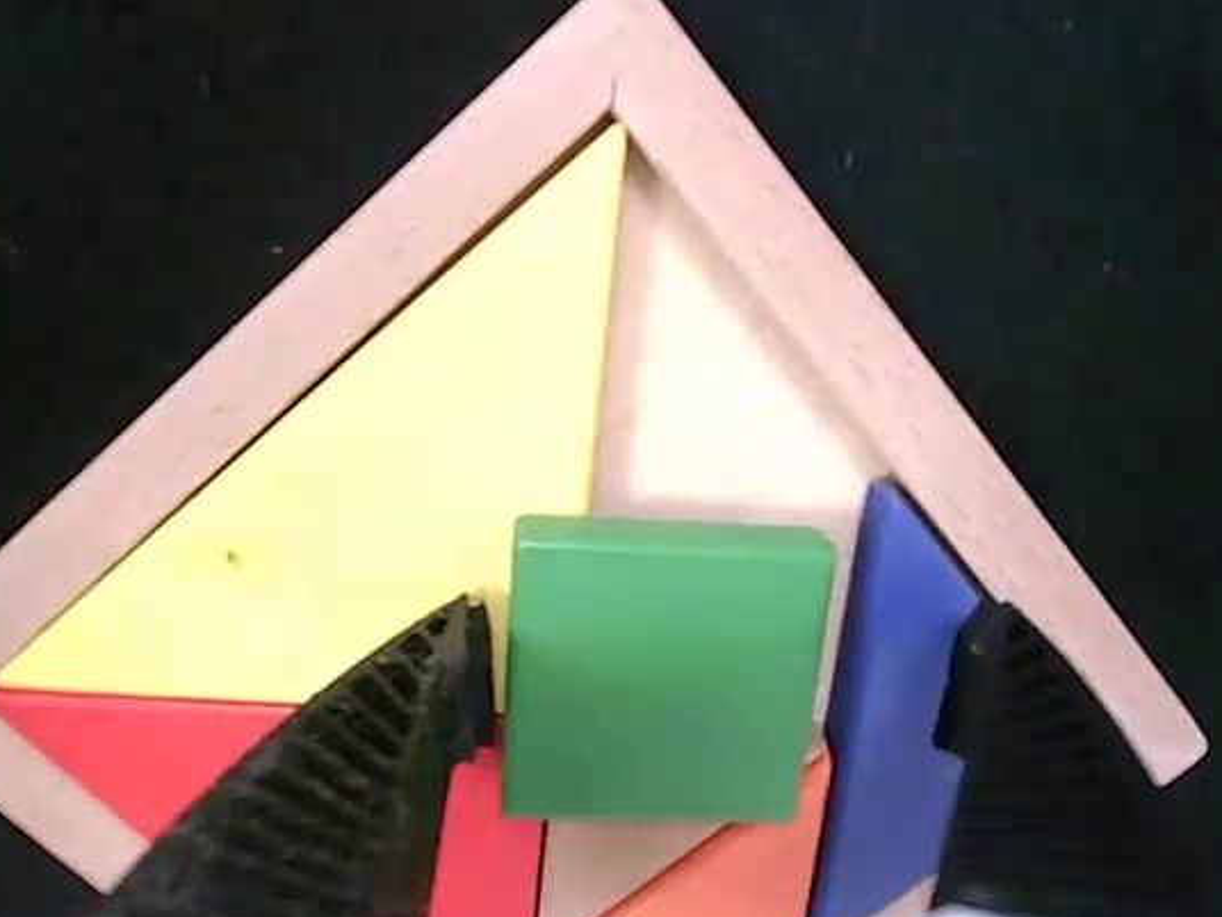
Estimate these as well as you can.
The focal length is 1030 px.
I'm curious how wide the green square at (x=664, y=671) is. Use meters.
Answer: I'd estimate 0.035 meters.
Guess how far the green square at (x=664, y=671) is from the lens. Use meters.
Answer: Somewhere near 0.117 meters.
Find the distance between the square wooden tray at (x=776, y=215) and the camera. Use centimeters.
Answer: About 11.8 centimeters.
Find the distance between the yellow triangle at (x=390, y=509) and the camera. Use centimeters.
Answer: Depth: 12.5 centimeters.
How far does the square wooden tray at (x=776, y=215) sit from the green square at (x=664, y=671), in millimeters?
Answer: Around 53 millimeters, point to point.
